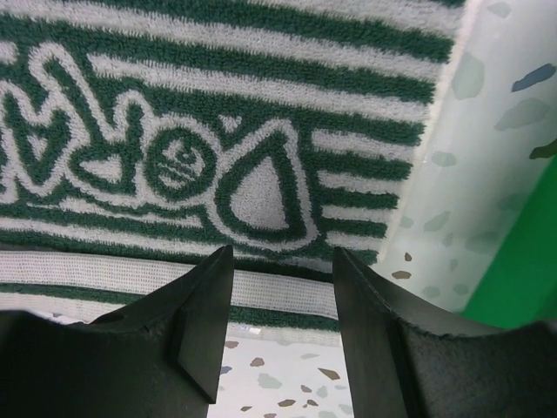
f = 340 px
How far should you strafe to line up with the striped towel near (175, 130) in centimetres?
4 left

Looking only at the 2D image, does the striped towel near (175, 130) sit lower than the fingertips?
no

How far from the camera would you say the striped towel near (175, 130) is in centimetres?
14

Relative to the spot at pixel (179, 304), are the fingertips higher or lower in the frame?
higher

